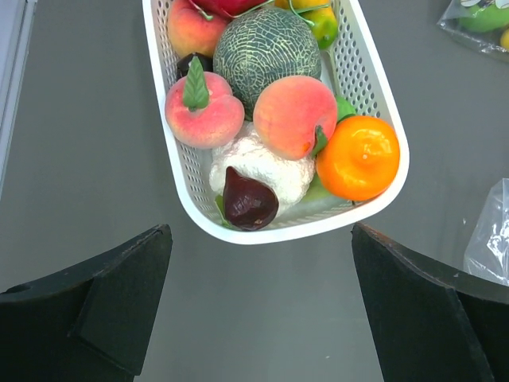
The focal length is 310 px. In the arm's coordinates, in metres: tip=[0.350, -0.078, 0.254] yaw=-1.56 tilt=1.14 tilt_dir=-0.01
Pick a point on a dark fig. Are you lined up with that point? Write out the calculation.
Dark fig: at (248, 200)
Going straight down, the gripper lands at: (254, 259)
Error right in the picture: about -0.006 m
Error up in the picture: about 0.047 m
Picture right, in the arm's axes = (cos(yaw), sin(yaw)) = (cos(-1.56), sin(-1.56)) = (0.011, -1.000)
Picture up, in the arm's axes = (-sin(yaw), cos(yaw)) = (1.000, 0.011)
Move = error right * picture right + error up * picture up = -0.006 * (0.011, -1.000) + 0.047 * (1.000, 0.011) = (0.047, 0.007) m
Target = tip + move = (0.350, -0.078) + (0.047, 0.007) = (0.397, -0.071) m
Distance to move = sqrt(0.047^2 + 0.007^2) = 0.048 m
Lined up (within 0.02 m)? 0.048 >= 0.02, so no
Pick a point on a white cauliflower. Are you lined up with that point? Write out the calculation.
White cauliflower: at (262, 163)
Going straight down, the gripper lands at: (254, 259)
Error right in the picture: about 0.007 m
Error up in the picture: about 0.089 m
Picture right, in the arm's axes = (cos(yaw), sin(yaw)) = (cos(-1.56), sin(-1.56)) = (0.011, -1.000)
Picture up, in the arm's axes = (-sin(yaw), cos(yaw)) = (1.000, 0.011)
Move = error right * picture right + error up * picture up = 0.007 * (0.011, -1.000) + 0.089 * (1.000, 0.011) = (0.089, -0.006) m
Target = tip + move = (0.350, -0.078) + (0.089, -0.006) = (0.439, -0.084) m
Distance to move = sqrt(0.089^2 + (-0.006)^2) = 0.089 m
Lined up (within 0.02 m)? 0.089 >= 0.02, so no
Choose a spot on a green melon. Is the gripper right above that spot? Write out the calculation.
Green melon: at (266, 48)
Going straight down, the gripper lands at: (254, 259)
Error right in the picture: about 0.010 m
Error up in the picture: about 0.191 m
Picture right, in the arm's axes = (cos(yaw), sin(yaw)) = (cos(-1.56), sin(-1.56)) = (0.011, -1.000)
Picture up, in the arm's axes = (-sin(yaw), cos(yaw)) = (1.000, 0.011)
Move = error right * picture right + error up * picture up = 0.010 * (0.011, -1.000) + 0.191 * (1.000, 0.011) = (0.191, -0.008) m
Target = tip + move = (0.350, -0.078) + (0.191, -0.008) = (0.541, -0.086) m
Distance to move = sqrt(0.191^2 + (-0.008)^2) = 0.191 m
Lined up (within 0.02 m)? 0.191 >= 0.02, so no
